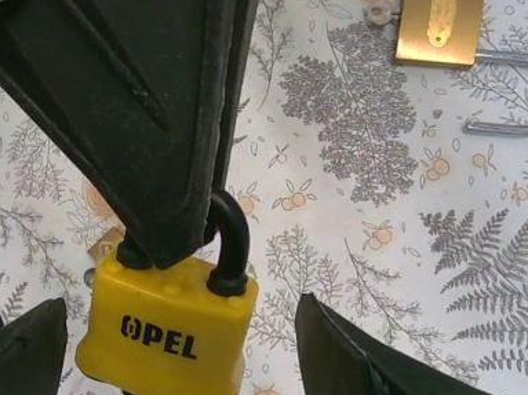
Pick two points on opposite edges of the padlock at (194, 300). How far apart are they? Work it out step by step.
Real size ≈ 4.3 cm
Endpoints: (93, 282), (252, 311)
Size in pixels = √((252 − 93)² + (311 − 282)²) = 162 px
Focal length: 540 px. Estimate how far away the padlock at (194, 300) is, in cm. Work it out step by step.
Distance = focal length × real size / size in pixels = 540 × 4.3 / 162 = 14.3 cm
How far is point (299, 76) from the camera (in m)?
0.382
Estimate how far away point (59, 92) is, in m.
0.123
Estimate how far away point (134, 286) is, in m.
0.141
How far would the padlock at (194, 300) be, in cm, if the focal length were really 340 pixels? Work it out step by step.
Distance = focal length × real size / size in pixels = 340 × 4.3 / 162 = 9.0 cm
